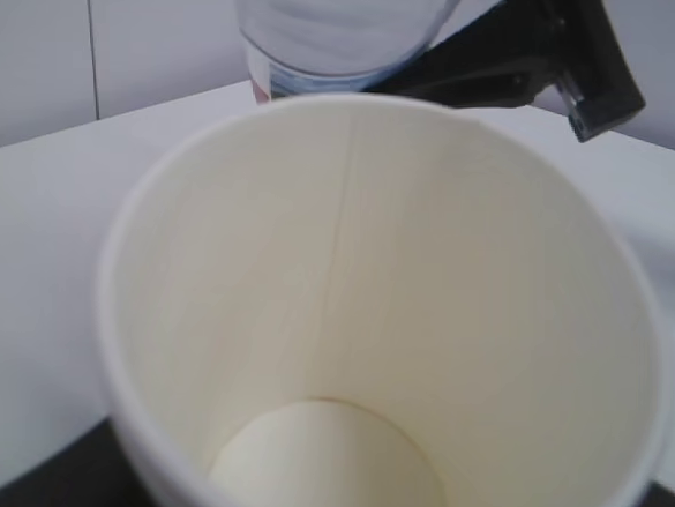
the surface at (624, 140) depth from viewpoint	60.5 centimeters.
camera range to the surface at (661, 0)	55.7 centimeters.
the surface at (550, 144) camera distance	55.4 centimeters.
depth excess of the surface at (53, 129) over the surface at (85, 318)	16.7 centimeters.
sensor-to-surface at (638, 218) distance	43.5 centimeters.
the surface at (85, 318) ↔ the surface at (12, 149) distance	18.9 centimeters.
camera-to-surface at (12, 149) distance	37.7 centimeters.
